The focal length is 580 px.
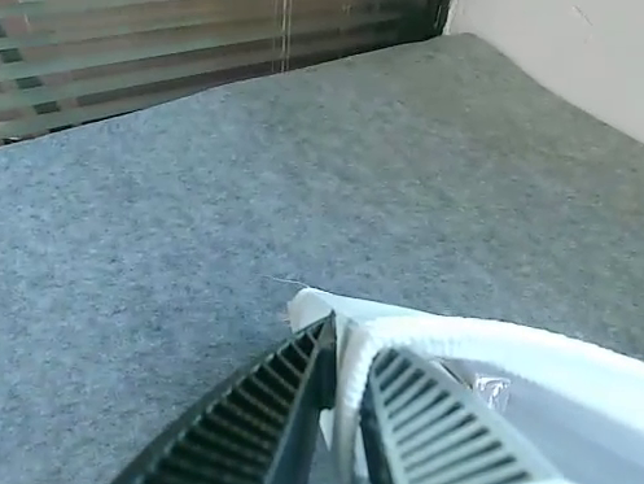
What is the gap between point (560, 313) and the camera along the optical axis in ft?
1.280

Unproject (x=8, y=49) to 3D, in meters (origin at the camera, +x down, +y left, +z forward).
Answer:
(-0.168, 0.274, 0.528)

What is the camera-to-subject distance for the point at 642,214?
0.491 m

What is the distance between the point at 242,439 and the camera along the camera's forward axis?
0.317ft

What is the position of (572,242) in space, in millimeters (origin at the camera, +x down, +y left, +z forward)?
(0, -197, 454)

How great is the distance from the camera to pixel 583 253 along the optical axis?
17.44 inches

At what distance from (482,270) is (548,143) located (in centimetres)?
22.6

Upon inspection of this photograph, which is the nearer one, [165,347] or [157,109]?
[165,347]

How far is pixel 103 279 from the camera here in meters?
0.382

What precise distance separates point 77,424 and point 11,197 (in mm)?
210

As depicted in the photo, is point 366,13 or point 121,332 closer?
point 121,332

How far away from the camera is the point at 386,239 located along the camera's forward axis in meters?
0.437

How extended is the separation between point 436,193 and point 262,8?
0.997ft

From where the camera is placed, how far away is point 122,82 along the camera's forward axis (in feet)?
1.954

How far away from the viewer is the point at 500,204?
19.11 inches

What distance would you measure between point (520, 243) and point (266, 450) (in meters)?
0.389

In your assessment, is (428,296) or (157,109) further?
(157,109)
